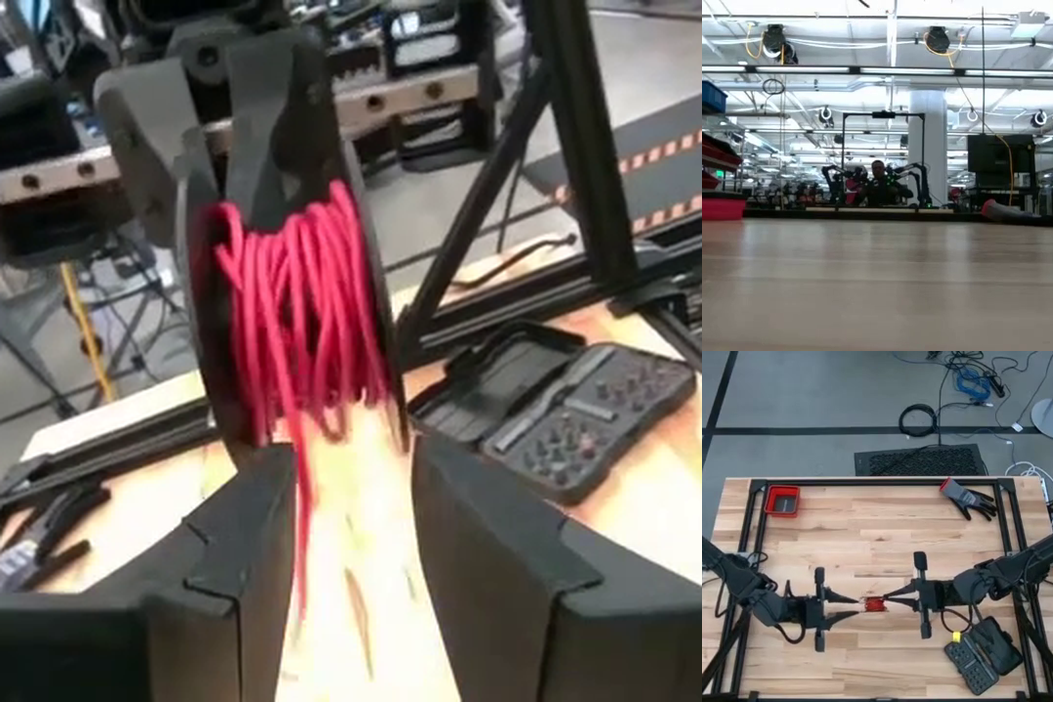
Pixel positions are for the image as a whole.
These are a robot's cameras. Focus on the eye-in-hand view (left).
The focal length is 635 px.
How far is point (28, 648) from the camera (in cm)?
3.5
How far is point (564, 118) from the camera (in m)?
0.545
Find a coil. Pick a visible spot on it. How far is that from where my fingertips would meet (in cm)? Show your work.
Where the fingertips would meet: pixel (362, 468), depth ≈ 11.0 cm
Coil: pixel (297, 320), depth ≈ 13.0 cm
Ahead = object depth − fingertip depth = 13.0 − 11.0 = 2.0 cm
Right of the fingertips ≈ -1.1 cm
Down from the fingertips ≈ -2.7 cm
Distance = √(ahead² + right² + down²) = √(2.0² + (-1.1)² + (-2.7)²) = 3.5 cm
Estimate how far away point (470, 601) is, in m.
0.079
